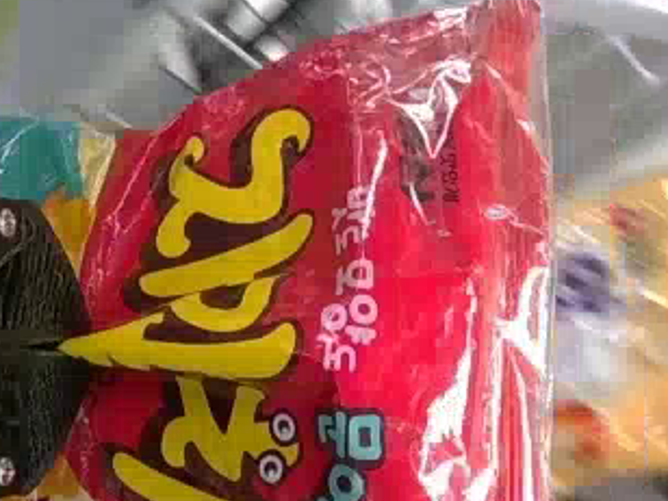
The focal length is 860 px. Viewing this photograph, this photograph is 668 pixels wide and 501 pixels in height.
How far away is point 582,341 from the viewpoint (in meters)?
0.413

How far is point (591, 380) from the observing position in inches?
15.73

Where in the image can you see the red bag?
[324,369]

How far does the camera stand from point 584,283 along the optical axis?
1.433ft

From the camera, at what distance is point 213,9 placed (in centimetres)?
43.6
